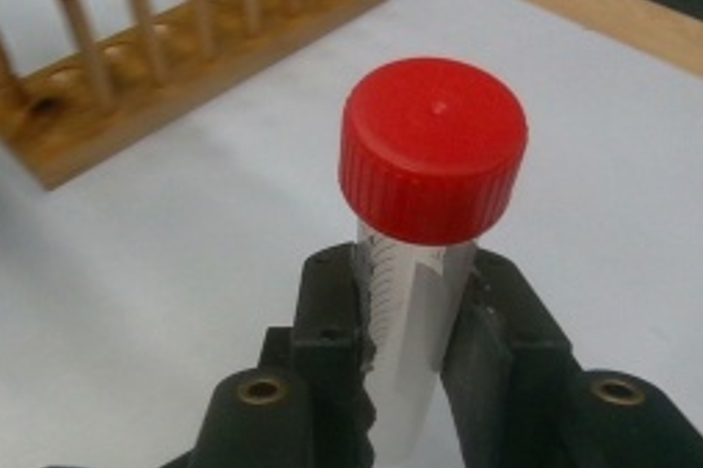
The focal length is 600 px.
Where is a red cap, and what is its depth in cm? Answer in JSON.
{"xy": [433, 120], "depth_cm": 5.4}
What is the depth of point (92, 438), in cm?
20.6
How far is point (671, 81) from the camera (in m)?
0.33
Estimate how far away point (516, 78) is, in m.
0.33
